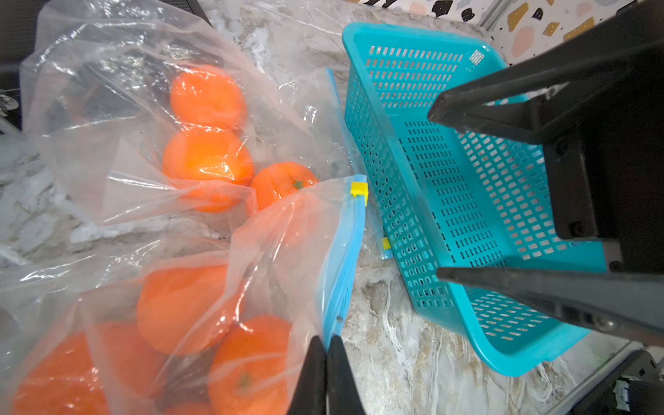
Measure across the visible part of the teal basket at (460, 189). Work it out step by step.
Physical span ≈ 35.1 cm
Opposite edges: (375, 25), (551, 359)
Span in pixels = √((551 - 375)² + (359 - 25)²) = 378 px
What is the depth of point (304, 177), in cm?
21.3
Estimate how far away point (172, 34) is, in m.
0.235
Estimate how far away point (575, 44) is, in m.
0.088
